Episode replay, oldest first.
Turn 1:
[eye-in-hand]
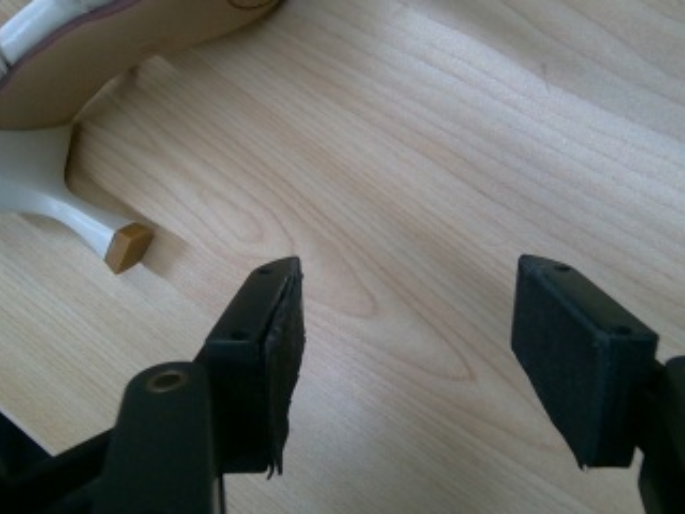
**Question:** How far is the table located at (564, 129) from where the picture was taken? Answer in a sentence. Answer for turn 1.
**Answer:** From the look of it, the table located at (564, 129) is 15.4 cm from the camera.

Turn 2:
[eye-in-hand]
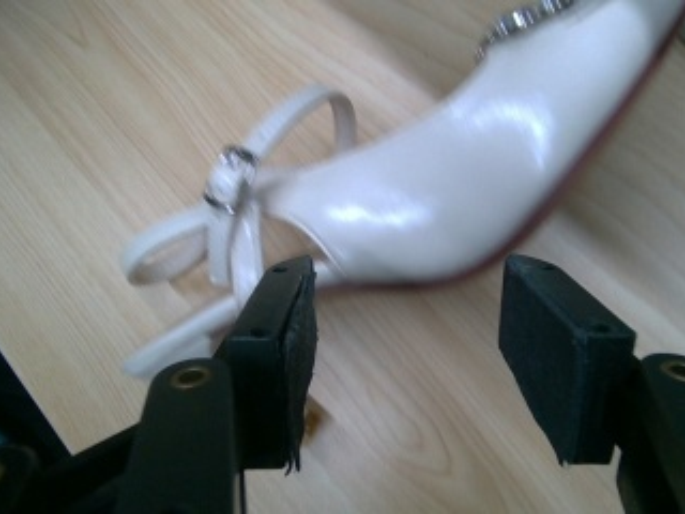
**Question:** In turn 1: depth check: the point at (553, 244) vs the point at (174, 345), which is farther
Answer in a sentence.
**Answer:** From the camera's viewpoint, the farther of the point at (553, 244) and the point at (174, 345) is the point at (174, 345).

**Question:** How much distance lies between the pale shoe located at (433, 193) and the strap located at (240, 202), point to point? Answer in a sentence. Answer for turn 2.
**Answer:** The 3D distance between the pale shoe located at (433, 193) and the strap located at (240, 202) comes to 5.5 cm.

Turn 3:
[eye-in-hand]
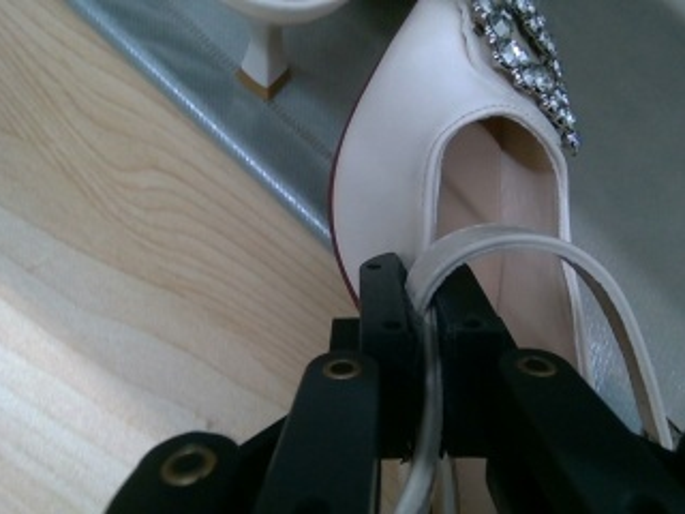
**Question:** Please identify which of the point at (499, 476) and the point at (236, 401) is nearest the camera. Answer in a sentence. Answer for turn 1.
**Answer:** In the comparison between the point at (499, 476) and the point at (236, 401), the closer to the camera is the point at (236, 401).

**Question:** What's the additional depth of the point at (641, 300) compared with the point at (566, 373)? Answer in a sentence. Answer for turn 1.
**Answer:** Relative to the point at (566, 373), the point at (641, 300) is further back by 7.0 cm.

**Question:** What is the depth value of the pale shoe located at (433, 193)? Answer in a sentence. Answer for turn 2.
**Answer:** The z-distance from the camera to the pale shoe located at (433, 193) is 12.2 cm.

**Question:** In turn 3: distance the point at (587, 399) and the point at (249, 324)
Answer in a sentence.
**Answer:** The distance separating the point at (587, 399) and the point at (249, 324) is roughly 12.8 cm.

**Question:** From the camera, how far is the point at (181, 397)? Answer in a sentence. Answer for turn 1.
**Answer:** The point at (181, 397) appears at a camera distance of 6.5 cm.

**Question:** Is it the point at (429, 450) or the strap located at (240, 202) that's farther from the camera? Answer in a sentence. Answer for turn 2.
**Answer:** Of the point at (429, 450) and the strap located at (240, 202), the more remote from the camera is the point at (429, 450).

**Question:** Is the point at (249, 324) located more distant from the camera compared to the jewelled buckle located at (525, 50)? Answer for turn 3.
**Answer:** Yes.

